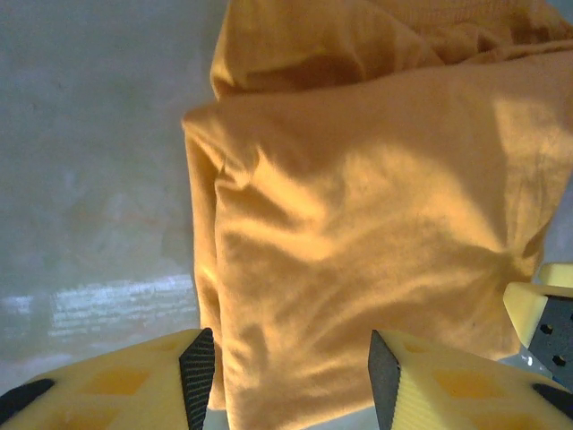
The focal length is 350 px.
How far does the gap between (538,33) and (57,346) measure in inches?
11.71

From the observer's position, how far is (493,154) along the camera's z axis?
0.18 meters

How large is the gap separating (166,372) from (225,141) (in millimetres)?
70

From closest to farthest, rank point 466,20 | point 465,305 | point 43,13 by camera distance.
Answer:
point 43,13, point 466,20, point 465,305

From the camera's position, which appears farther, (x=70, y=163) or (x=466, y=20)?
(x=466, y=20)

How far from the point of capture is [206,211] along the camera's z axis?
0.14 metres

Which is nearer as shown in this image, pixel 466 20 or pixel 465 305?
pixel 466 20

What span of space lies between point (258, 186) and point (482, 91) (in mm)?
120

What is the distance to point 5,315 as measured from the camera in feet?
0.46

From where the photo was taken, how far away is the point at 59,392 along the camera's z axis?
0.06 meters

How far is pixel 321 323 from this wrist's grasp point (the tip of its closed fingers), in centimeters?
10.0

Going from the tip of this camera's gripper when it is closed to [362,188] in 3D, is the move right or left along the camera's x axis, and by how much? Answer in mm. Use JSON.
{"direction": "right", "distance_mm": 30}

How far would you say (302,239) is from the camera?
149 mm

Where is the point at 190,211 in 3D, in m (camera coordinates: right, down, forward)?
(-0.044, -0.001, 0.161)

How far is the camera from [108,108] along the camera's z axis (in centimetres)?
13.6

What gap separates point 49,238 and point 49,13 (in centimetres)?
8.2

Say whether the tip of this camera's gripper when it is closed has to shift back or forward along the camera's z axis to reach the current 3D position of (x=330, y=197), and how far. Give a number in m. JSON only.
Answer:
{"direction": "forward", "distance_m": 0.038}

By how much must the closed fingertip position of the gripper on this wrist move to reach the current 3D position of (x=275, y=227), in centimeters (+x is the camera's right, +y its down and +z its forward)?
(-0.6, -2.5, 4.5)

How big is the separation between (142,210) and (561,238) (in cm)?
34.1

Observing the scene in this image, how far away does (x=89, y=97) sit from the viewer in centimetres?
13.2

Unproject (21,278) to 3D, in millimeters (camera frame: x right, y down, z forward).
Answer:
(-106, 25, 140)

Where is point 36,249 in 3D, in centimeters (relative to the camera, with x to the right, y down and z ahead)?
(-10.0, 1.4, 13.9)

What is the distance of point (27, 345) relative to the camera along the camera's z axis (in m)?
0.15

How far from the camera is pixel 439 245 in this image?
0.20 m

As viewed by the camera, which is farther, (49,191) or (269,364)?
(269,364)

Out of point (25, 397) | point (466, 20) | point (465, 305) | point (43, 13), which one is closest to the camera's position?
point (25, 397)

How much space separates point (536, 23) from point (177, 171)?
21.9 cm
